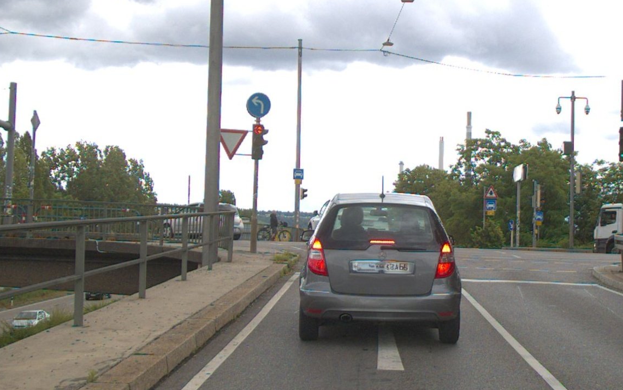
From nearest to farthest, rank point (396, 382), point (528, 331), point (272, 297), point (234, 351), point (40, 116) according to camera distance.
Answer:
1. point (396, 382)
2. point (234, 351)
3. point (528, 331)
4. point (272, 297)
5. point (40, 116)

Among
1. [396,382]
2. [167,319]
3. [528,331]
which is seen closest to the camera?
[396,382]

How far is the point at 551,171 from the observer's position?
59.7m

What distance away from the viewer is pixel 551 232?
58778 millimetres

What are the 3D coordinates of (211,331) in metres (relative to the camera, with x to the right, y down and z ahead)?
(-1.02, 1.33, 9.18)

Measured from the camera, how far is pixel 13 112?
1952 inches

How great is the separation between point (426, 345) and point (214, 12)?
11566mm

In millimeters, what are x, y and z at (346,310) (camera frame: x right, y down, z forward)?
(360, 1110, 8885)

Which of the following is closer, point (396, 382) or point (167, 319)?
point (396, 382)

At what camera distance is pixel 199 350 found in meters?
8.56

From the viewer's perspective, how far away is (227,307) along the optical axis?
10.6 meters

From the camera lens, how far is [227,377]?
7597mm

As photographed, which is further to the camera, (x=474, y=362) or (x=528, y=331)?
(x=528, y=331)

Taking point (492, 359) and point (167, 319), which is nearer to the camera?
point (492, 359)

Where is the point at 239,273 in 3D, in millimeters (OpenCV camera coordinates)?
(-1243, 1307, 15567)

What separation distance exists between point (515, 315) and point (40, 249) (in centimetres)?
1630

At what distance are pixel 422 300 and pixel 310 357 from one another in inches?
49.9

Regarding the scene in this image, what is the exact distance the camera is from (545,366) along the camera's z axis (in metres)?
8.14

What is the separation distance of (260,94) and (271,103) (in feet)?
1.17

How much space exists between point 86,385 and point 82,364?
0.80 metres

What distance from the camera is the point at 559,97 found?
1411 inches

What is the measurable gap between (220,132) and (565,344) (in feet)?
35.9

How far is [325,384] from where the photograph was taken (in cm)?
725
